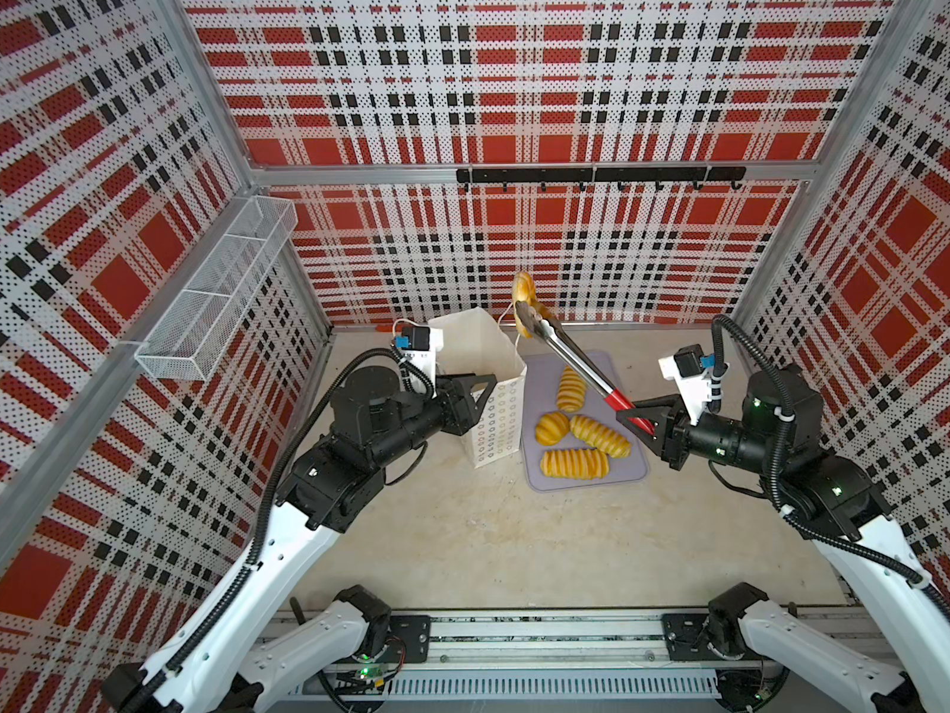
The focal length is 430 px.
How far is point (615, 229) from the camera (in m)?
1.055
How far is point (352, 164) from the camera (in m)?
0.909
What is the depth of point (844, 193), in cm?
87.5
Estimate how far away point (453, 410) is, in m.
0.542
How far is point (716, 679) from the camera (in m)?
0.718
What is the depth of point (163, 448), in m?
0.703
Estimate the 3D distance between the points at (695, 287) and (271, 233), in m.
1.025
